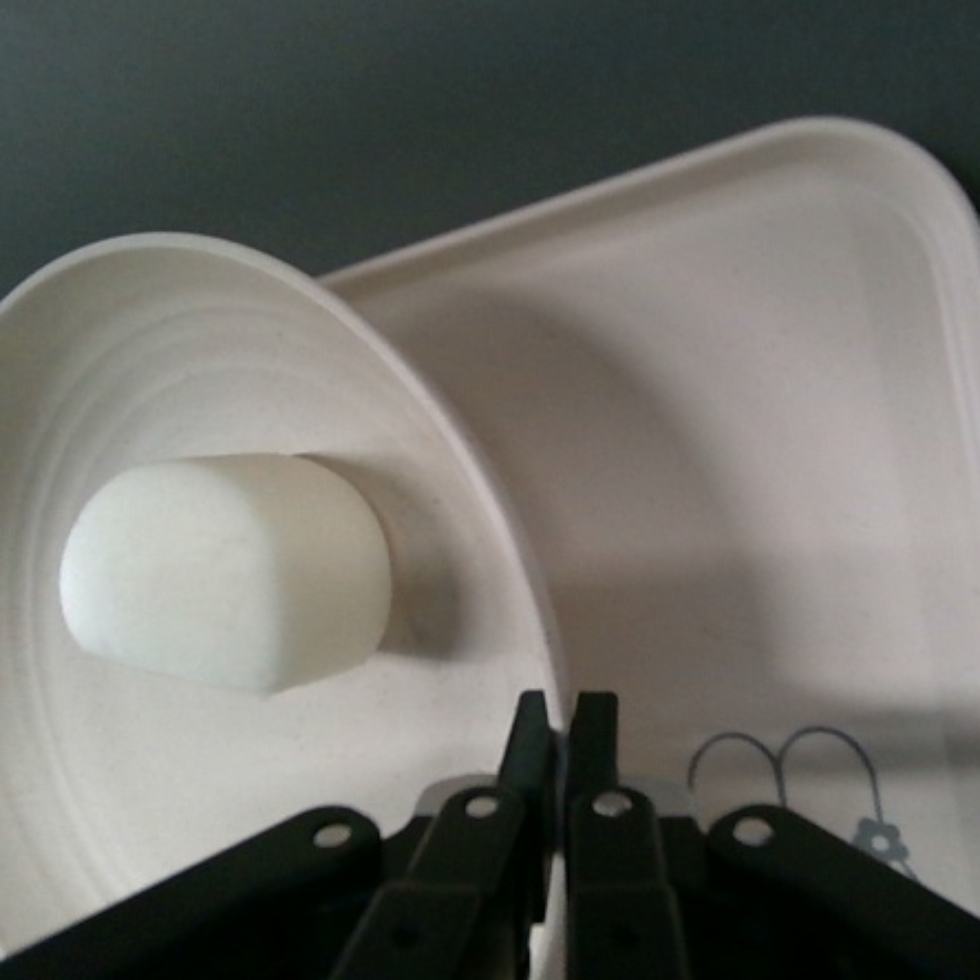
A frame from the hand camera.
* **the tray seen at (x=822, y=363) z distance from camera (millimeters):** 175
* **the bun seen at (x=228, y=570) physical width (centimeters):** 4.4
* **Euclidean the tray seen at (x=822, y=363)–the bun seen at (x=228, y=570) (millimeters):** 122
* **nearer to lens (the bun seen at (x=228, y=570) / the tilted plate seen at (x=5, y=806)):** bun
